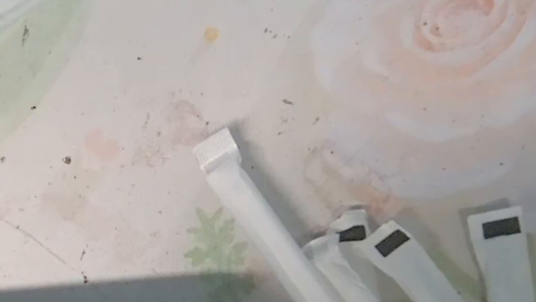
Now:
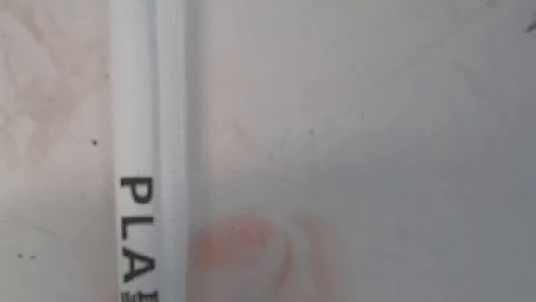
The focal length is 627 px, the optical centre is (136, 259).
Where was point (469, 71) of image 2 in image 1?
out of view
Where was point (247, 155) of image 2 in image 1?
out of view
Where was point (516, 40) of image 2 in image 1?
out of view
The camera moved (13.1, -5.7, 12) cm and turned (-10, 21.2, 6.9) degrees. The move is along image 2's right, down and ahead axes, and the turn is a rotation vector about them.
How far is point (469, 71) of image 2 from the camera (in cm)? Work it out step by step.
In image 1: out of view, so can't triangulate
Estimated depth ≈ 10.4 cm
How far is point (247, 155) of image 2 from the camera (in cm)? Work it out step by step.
In image 1: out of view, so can't triangulate
Estimated depth ≈ 10.3 cm
